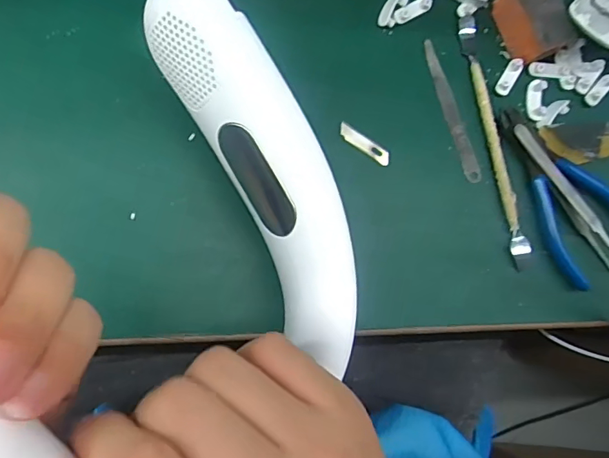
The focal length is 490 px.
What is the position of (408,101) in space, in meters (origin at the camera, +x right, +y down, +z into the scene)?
(0.066, -0.080, 0.320)

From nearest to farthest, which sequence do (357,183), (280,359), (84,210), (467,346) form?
(280,359) < (84,210) < (357,183) < (467,346)

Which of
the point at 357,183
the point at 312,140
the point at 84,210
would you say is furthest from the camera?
the point at 357,183

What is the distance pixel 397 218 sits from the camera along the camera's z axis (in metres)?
0.310

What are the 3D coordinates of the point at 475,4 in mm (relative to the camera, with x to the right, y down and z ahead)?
(110, -144, 330)

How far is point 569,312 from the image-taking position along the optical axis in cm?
31.1

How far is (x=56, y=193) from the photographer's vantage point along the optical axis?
0.279 metres

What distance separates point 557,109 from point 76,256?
310 mm

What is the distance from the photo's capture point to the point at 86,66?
0.944ft

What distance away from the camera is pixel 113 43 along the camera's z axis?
0.955 feet

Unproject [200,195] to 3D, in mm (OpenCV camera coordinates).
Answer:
(-61, -19, 287)

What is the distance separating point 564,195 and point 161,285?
25.7cm

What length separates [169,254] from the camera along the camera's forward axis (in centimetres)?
28.6

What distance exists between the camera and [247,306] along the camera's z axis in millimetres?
278

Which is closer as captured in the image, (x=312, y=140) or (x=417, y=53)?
(x=312, y=140)

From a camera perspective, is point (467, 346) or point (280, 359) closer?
point (280, 359)

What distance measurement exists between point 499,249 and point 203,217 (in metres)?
0.185

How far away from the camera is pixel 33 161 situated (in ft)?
0.916

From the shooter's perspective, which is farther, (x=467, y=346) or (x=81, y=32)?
(x=467, y=346)

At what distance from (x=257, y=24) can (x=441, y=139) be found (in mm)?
136

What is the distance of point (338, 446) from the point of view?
162 millimetres

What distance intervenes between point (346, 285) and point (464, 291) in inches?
4.38

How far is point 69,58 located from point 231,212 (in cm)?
12.8
